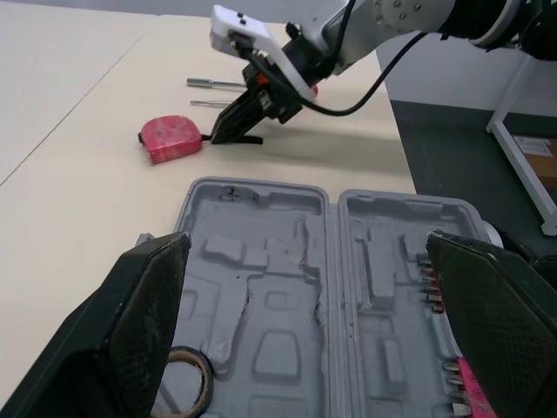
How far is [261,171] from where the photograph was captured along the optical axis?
343 millimetres

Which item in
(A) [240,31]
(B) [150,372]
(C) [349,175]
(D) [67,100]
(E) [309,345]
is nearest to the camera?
(B) [150,372]

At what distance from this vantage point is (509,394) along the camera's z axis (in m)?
0.067

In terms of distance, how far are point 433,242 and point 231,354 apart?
0.505 feet

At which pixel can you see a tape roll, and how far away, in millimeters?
[184,377], 199 millimeters

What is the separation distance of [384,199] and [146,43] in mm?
467

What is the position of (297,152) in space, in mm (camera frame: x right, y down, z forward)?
(19, -63, 368)

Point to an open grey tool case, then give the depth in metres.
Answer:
[331,262], 0.248 metres

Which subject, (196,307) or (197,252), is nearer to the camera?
(196,307)

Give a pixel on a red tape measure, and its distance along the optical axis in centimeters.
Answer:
(171,140), 33.6 centimeters

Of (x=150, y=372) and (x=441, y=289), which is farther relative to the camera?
(x=441, y=289)

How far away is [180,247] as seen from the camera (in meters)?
0.092

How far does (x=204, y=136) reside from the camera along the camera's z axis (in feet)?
1.215

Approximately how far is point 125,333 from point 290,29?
0.317m

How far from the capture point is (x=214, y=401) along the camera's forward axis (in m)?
0.196

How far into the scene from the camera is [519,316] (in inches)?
2.49

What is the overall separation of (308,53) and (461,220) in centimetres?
19.6

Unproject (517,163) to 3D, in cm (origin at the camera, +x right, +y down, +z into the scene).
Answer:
(97.7, -19.9, 139.1)

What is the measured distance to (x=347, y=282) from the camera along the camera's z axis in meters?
0.235

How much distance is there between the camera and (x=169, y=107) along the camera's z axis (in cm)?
41.7
